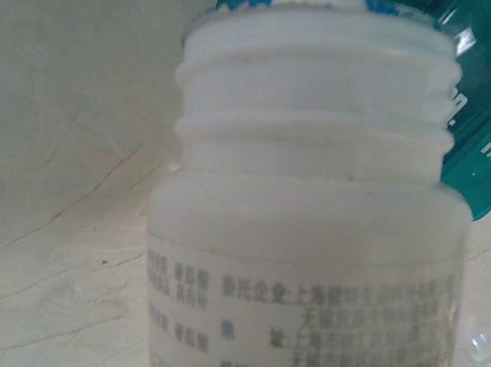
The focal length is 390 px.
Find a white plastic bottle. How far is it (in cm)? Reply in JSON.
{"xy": [307, 232], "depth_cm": 4.7}
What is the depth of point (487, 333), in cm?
23.1
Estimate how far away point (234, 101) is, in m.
0.051
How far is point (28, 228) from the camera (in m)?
0.095
